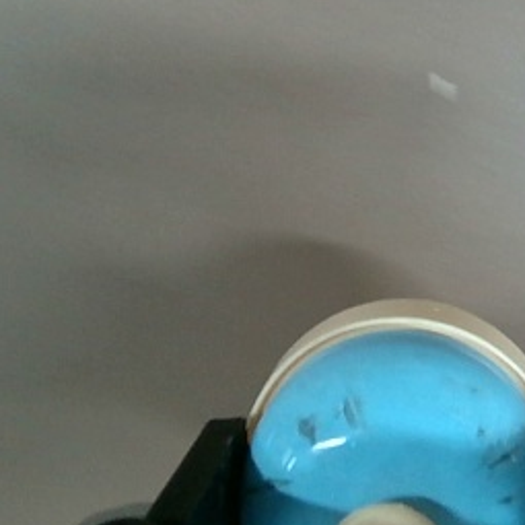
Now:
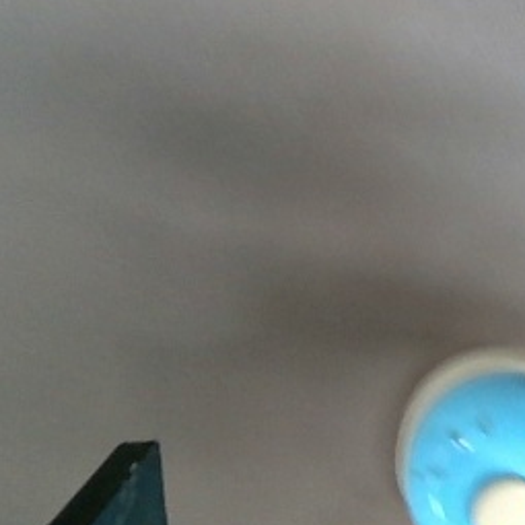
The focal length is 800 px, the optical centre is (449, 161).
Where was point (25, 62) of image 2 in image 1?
[356, 247]
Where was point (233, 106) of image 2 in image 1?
out of view
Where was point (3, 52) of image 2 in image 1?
[330, 239]
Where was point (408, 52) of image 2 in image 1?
out of view
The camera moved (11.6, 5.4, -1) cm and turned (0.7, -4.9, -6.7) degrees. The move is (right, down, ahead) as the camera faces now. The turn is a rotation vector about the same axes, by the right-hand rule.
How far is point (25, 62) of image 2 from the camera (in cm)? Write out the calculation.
In image 1: (356, 247)
Lens distortion: small
Without the rotation = (356, 247) rotated by (-0.7, 4.9, 6.7) degrees = (415, 249)
Parallax in x = 415 - 25 = 390 px
Pixels from centre = 415 - 449 = -34 px
Depth = (focal length × move right - pixels from centre × move ahead) / parallax = (800 × 11.6 - (-34) × (-1)) / 390 = (9280 - 34) / 390 = 9246 / 390 = 23.7 cm
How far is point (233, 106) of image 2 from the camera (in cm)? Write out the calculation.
In image 1: out of view, so can't triangulate
Estimated depth ≈ 23.2 cm
